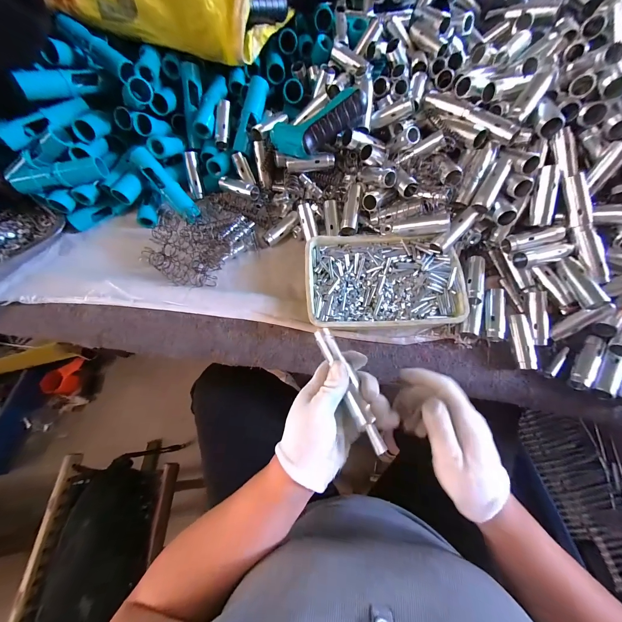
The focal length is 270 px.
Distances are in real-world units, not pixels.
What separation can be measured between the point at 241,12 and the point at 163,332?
1.471 ft

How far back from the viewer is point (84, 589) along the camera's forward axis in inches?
18.94

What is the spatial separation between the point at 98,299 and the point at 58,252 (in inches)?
5.46

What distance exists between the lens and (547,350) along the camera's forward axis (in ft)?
1.158

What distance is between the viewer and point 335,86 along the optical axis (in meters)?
0.407

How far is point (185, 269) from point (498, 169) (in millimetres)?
448

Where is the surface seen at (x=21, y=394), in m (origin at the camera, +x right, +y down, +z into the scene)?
(-0.915, 0.263, 0.842)

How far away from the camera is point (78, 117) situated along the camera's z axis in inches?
15.36

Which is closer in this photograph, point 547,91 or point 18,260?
point 547,91

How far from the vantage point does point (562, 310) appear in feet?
1.178

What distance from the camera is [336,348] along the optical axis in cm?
28.6

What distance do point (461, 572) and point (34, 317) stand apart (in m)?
0.601

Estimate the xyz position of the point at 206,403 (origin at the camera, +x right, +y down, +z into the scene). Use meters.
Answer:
(-0.197, 0.174, 0.502)

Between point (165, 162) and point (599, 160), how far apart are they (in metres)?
0.619

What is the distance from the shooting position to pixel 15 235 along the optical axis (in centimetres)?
42.2

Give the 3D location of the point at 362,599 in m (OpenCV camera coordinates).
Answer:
(0.038, 0.213, 0.197)

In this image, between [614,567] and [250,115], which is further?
[614,567]

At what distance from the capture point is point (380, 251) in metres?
0.377

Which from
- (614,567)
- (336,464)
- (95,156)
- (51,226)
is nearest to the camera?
(336,464)

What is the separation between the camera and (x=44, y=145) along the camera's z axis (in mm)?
368

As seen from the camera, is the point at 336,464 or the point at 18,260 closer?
the point at 336,464

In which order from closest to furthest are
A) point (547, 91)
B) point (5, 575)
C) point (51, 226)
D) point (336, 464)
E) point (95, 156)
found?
1. point (336, 464)
2. point (547, 91)
3. point (95, 156)
4. point (51, 226)
5. point (5, 575)

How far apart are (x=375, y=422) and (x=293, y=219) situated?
31.7cm
